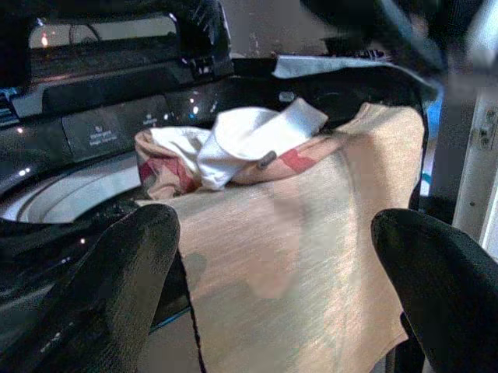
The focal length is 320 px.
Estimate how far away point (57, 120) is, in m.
0.50
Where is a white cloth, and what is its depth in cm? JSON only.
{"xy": [244, 134], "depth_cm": 26.2}
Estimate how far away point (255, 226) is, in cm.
22.5
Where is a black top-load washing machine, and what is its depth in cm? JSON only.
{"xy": [96, 73], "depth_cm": 52.0}
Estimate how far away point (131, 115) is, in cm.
57.5
